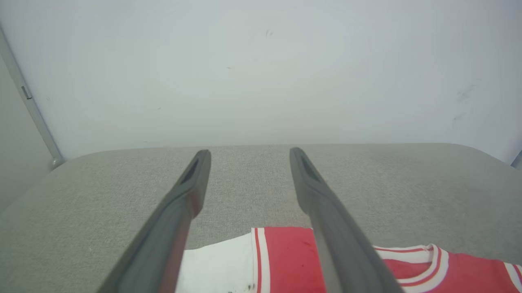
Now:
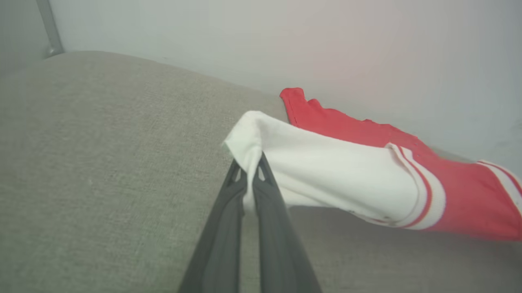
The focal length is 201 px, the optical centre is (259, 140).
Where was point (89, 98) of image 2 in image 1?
[85, 193]
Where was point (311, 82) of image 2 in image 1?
[265, 124]
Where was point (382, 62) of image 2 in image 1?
[314, 92]
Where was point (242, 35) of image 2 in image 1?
[198, 107]
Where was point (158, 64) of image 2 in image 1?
[134, 151]
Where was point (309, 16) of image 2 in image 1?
[242, 79]
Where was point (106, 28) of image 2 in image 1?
[94, 133]
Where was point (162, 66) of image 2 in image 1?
[138, 151]
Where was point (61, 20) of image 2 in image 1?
[58, 137]
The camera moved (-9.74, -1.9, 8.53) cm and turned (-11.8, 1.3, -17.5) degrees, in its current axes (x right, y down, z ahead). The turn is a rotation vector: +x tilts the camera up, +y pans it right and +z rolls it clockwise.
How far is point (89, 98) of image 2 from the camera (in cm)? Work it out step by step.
Same point in image 1: (85, 193)
Lens distortion: too large to triangulate
Depth by eye ≈ 23.3 cm
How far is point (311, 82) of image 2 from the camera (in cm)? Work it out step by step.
Same point in image 1: (265, 124)
Lens distortion: small
Corrected for the turn = (265, 124) rotated by (11.8, -1.3, 17.5) degrees = (272, 84)
Shift in x = 272 - 311 = -39 px
Pixels from centre = 272 - 259 = 13 px
Depth = (focal length * move right - pixels from centre * move ahead) / shift = (201 * (-9.74) - 13 * 8.53) / (-39) = (-1957.74 - 110.89) / (-39) = -2068.63 / (-39) = 53.0 cm
